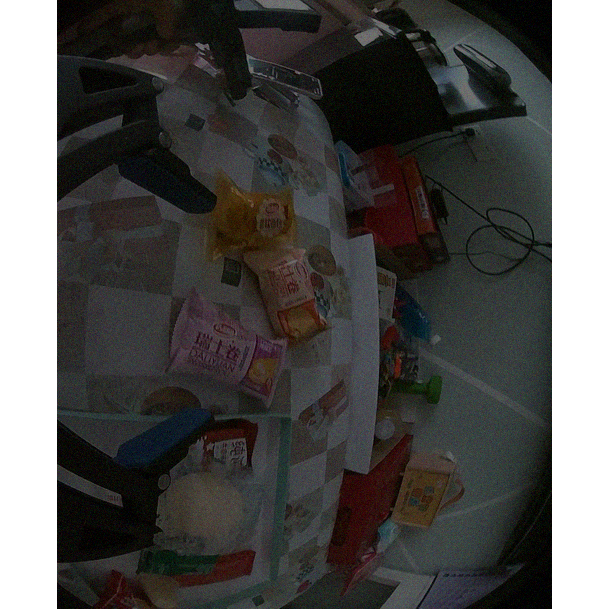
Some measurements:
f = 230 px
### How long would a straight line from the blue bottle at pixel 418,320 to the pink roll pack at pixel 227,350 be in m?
0.487 m.

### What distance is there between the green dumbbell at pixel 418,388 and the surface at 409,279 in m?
0.296 m.

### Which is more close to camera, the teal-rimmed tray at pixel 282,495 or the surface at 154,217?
The surface at 154,217.

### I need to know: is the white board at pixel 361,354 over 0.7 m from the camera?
No.

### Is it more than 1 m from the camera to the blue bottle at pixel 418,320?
No.

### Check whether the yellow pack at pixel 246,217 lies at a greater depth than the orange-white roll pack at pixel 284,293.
No.

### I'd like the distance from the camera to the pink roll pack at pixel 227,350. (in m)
0.161 m.

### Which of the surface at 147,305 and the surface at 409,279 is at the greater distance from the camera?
The surface at 409,279.

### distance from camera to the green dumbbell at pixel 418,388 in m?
0.487 m.

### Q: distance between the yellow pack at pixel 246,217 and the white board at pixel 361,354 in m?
0.265 m.

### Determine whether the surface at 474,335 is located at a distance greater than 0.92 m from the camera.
No.

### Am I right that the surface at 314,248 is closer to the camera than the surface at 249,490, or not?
No.

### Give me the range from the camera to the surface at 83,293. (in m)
0.117 m.

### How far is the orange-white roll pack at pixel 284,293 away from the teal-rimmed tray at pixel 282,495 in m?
0.210 m.

